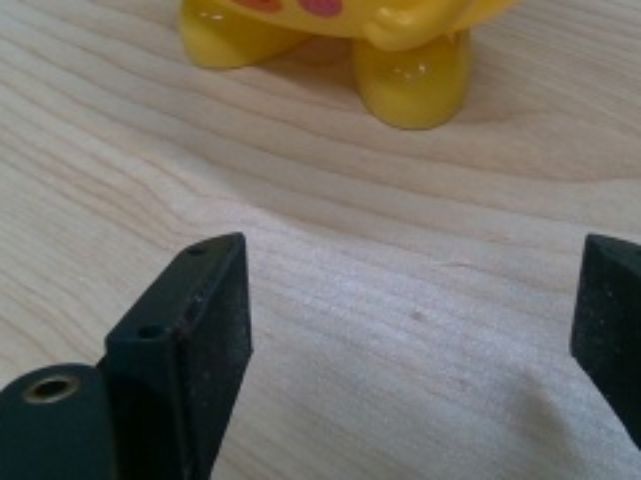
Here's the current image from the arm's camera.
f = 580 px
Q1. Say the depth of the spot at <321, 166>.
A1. I'd say 151 millimetres.

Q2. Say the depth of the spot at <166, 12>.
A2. I'd say 194 millimetres.

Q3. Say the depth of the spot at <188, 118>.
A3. I'd say 166 millimetres.

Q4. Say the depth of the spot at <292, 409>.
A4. I'd say 118 millimetres.

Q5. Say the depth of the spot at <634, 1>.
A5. I'd say 176 millimetres.

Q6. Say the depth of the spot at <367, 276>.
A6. I'd say 132 millimetres.

